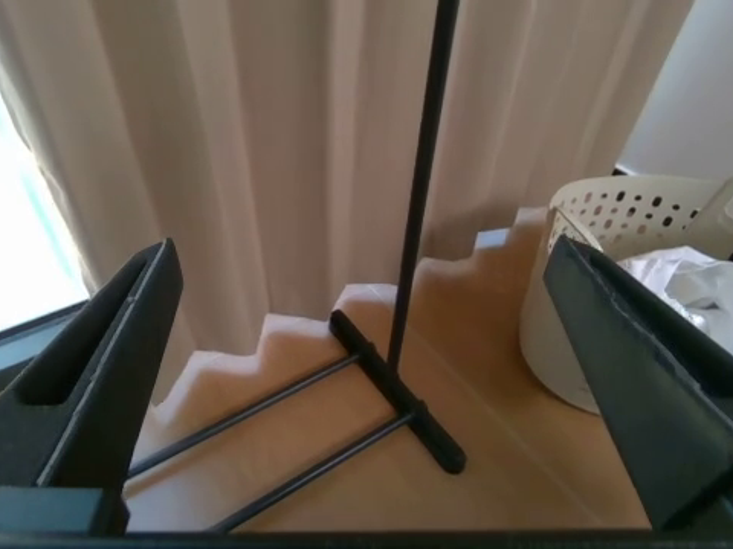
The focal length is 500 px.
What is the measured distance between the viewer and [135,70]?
0.581 meters

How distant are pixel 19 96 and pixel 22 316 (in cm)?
58.1

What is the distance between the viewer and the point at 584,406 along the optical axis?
0.950 m

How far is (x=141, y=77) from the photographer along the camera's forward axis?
0.586 m

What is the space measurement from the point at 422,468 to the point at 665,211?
688 millimetres

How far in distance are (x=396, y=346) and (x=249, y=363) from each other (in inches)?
12.40

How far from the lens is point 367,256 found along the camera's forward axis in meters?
1.082

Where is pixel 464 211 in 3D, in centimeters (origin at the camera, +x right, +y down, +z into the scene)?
(21.6, -14.1, 111.9)

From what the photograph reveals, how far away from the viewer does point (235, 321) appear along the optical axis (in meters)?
0.896

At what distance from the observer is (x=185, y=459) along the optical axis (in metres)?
0.835

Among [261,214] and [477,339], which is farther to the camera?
[477,339]

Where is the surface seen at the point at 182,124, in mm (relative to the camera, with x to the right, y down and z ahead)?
(-239, -196, 630)

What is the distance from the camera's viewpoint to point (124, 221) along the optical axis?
67.6 centimetres

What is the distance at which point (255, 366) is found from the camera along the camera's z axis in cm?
99.5

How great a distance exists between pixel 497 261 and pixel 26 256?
1036mm

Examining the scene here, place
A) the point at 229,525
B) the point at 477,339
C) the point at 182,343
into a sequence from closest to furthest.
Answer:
the point at 229,525 < the point at 182,343 < the point at 477,339

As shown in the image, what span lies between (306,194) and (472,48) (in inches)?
15.40

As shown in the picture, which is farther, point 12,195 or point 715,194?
point 715,194

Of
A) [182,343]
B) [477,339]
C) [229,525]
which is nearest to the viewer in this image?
[229,525]

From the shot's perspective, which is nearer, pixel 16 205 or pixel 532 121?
pixel 16 205

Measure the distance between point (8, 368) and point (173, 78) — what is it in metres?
0.654

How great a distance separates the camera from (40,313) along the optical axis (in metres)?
0.941

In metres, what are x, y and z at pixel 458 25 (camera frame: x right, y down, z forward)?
(0.155, -0.422, 0.849)
